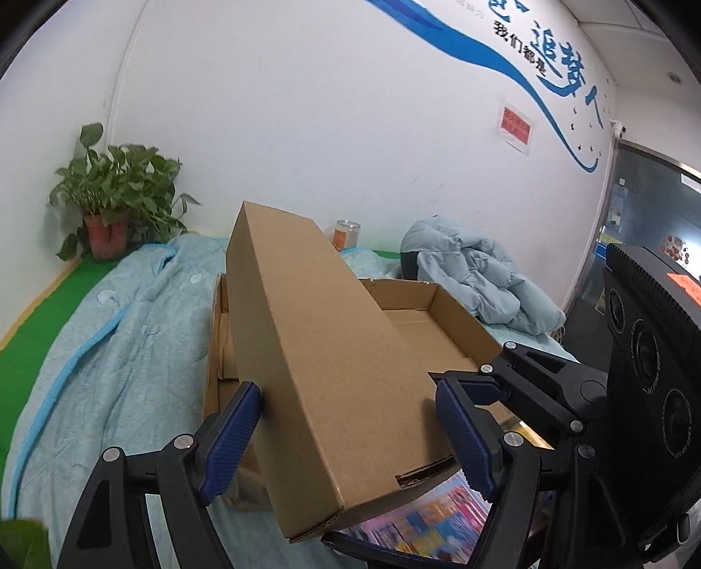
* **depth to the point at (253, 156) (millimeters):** 732
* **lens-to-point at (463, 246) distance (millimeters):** 653
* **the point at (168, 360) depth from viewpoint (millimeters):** 324
